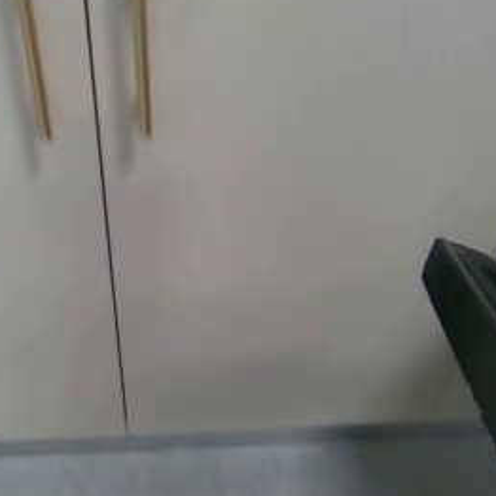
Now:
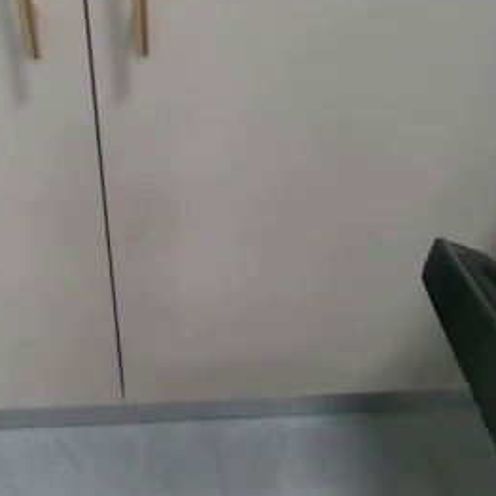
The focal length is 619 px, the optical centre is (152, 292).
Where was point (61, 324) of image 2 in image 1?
[68, 365]
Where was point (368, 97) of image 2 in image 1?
[354, 166]
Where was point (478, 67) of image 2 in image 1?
[455, 140]
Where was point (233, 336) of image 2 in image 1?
[230, 374]
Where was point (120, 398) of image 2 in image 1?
[123, 427]
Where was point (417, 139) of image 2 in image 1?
[400, 202]
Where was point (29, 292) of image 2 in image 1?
[38, 337]
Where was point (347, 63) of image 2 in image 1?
[334, 138]
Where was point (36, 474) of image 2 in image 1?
out of view
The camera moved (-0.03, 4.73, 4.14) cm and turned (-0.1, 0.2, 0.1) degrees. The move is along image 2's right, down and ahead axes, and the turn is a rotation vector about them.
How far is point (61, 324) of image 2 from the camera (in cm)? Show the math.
Match in image 1: (68, 365)
Lens distortion: small
Without the rotation = (68, 365) rotated by (0.1, -0.2, -0.1) degrees = (66, 364)
Disparity in y = 364 − 324 = 40 px
Pixels from centre = 364 − 292 = 72 px
Depth = (focal length × move down − pixels from centre × move ahead) / disparity = (619 × 4.73 − 72 × 4.14) / 40 = (2927.87 − 298.08) / 40 = 2629.79 / 40 = 65.7 cm
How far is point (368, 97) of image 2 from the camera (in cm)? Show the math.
Match in image 1: (354, 166)
Lens distortion: small
Without the rotation = (354, 166) rotated by (0.1, -0.2, -0.1) degrees = (351, 165)
Disparity in y = 165 − 97 = 68 px
Pixels from centre = 165 − 292 = -127 px
Depth = (focal length × move down − pixels from centre × move ahead) / disparity = (619 × 4.73 − (-127) × 4.14) / 68 = (2927.87 − (-525.78)) / 68 = 3453.65 / 68 = 50.8 cm
